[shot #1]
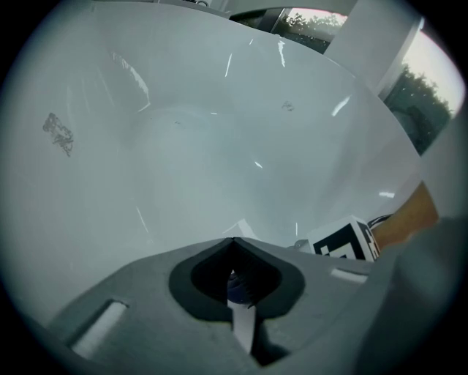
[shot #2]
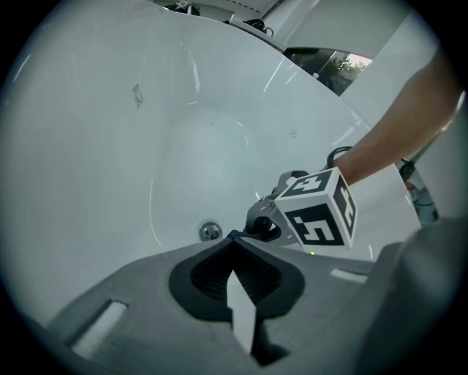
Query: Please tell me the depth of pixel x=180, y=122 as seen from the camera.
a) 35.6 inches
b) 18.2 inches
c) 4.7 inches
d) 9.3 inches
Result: b
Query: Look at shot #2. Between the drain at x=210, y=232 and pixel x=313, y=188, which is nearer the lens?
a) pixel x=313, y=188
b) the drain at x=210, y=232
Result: a
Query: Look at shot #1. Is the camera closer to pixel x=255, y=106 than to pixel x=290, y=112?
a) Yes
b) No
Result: b
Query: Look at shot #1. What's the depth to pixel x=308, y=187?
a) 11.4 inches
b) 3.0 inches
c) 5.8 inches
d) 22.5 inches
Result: a
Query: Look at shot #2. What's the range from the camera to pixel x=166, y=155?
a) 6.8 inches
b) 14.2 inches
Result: b
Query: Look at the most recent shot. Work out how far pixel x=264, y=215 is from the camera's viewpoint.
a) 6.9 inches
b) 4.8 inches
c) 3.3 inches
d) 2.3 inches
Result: a
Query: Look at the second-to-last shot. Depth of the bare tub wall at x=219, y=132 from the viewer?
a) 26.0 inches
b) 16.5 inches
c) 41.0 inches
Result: b
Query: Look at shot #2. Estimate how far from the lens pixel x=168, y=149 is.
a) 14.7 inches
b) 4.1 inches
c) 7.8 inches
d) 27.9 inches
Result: a
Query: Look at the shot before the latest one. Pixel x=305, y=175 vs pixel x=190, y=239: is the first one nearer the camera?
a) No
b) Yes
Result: a
